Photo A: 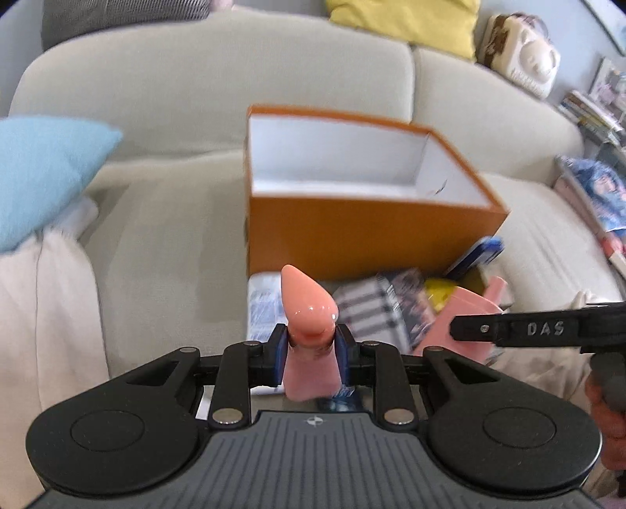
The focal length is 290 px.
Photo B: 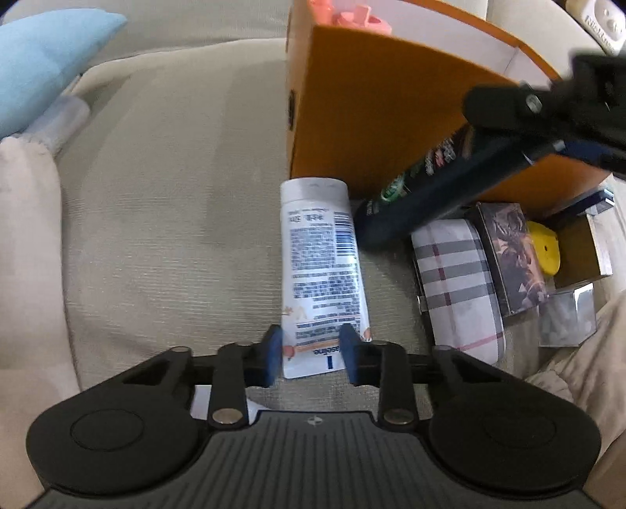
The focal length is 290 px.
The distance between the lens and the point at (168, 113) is 218 mm.
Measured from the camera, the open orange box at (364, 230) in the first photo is 287 mm away.
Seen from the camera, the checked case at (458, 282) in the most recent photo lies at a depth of 163 mm.
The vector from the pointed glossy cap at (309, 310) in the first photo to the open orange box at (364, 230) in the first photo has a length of 177 mm.
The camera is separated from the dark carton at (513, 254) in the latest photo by 172 mm.
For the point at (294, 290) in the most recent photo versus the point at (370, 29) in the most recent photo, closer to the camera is the point at (294, 290) in the most recent photo.
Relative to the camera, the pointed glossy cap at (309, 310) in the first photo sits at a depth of 125 mm.
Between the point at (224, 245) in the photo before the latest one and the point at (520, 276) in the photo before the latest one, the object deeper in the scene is the point at (520, 276) in the photo before the latest one.
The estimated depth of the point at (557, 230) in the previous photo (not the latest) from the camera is 529 mm.
